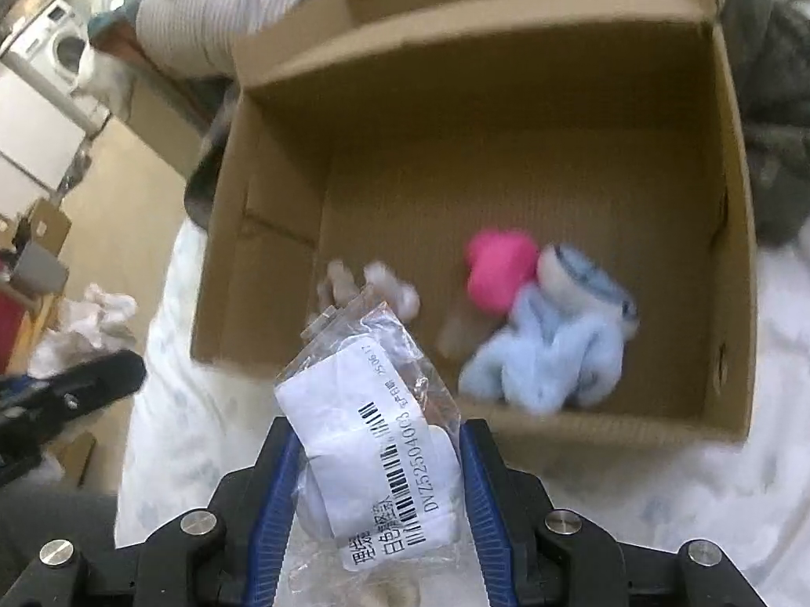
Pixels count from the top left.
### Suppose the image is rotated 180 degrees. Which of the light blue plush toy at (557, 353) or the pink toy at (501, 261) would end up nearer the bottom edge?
the pink toy

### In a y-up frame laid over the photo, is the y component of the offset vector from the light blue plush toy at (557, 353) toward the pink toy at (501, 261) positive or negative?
positive

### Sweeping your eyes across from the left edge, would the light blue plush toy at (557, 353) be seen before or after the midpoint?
after

